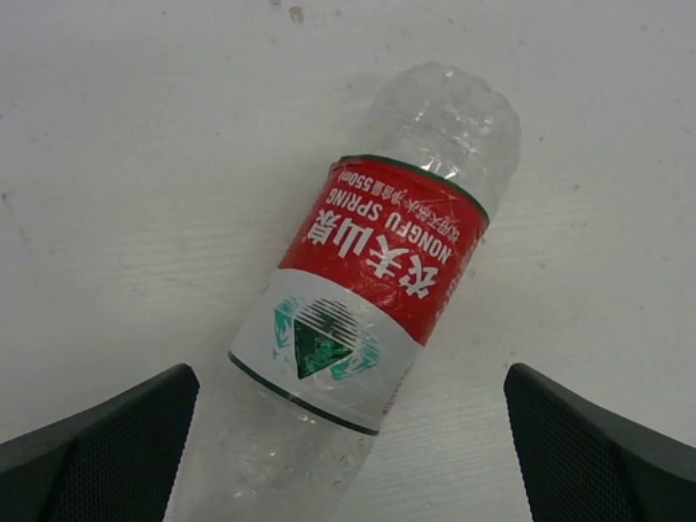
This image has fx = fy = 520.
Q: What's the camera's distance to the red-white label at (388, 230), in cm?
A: The depth is 17.0 cm.
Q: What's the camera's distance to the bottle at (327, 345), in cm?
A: The depth is 16.8 cm.
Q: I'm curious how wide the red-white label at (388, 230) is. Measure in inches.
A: 2.2 in or so.
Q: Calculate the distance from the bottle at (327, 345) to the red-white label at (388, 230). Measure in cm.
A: It's about 4.2 cm.
